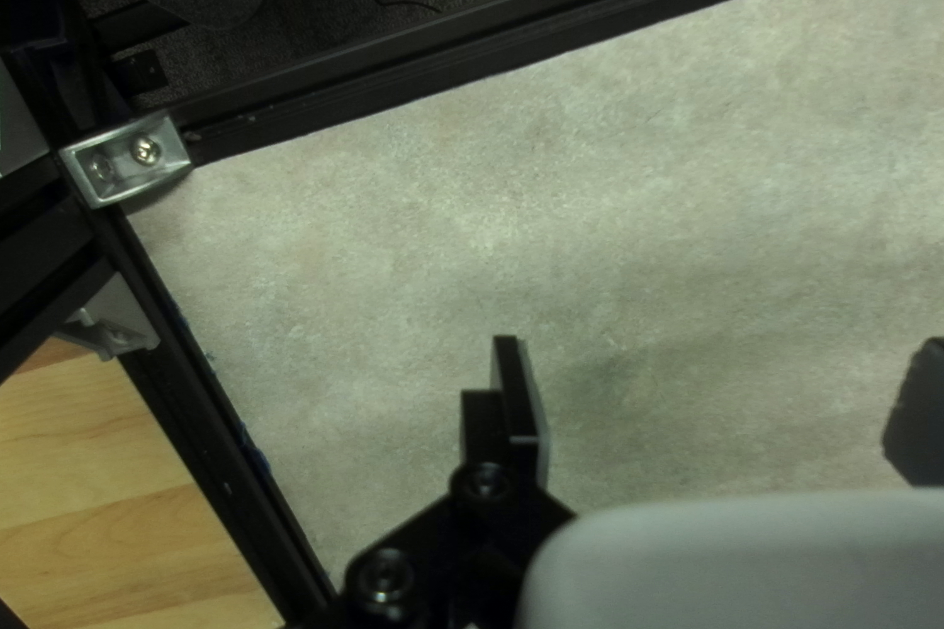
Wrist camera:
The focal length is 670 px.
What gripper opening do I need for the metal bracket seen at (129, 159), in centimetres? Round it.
Edge to edge, the metal bracket seen at (129, 159) spans 2 cm.

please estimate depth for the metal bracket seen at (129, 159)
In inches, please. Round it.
The metal bracket seen at (129, 159) is at a depth of 8 in.

